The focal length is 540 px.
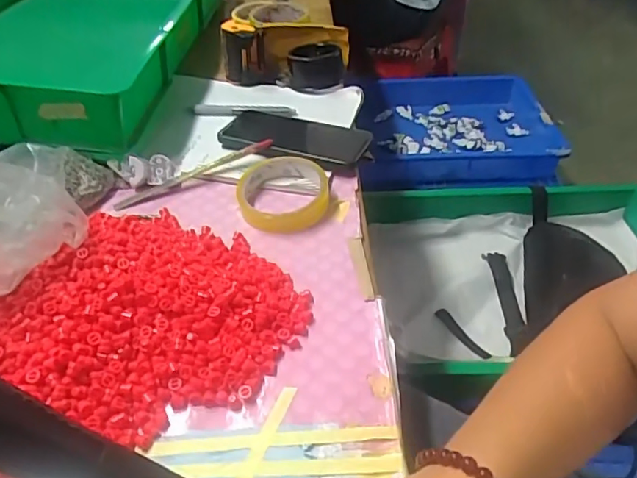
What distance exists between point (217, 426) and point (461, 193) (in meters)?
0.687

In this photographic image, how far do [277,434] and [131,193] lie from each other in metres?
0.343

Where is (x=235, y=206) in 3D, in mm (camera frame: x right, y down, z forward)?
(-85, -33, 550)

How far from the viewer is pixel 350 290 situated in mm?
457

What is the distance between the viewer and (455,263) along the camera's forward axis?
905mm

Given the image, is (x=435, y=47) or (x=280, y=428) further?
(x=435, y=47)

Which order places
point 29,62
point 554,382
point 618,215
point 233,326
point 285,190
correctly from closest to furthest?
point 554,382 < point 233,326 < point 285,190 < point 618,215 < point 29,62

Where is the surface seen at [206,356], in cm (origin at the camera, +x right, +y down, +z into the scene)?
(-8.2, 8.6, 39.6)

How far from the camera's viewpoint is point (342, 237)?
50.3 cm

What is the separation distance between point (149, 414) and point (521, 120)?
1.306 m

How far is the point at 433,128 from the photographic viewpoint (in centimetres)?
140.1

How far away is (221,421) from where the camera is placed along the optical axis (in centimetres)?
37.4

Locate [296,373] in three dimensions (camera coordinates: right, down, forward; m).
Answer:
(-0.016, 0.099, 0.396)

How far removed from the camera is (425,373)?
25.85 inches

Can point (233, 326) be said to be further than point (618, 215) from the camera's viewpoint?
No

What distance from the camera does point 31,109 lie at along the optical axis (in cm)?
59.5

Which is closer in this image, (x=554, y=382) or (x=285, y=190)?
(x=554, y=382)

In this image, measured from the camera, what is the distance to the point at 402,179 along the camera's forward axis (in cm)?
120.3

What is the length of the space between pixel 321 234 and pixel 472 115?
1081 mm

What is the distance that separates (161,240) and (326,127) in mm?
265

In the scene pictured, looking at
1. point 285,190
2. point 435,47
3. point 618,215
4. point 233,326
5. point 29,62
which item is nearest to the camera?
point 233,326

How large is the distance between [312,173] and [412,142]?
2.643ft

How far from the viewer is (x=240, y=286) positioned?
44.0 cm
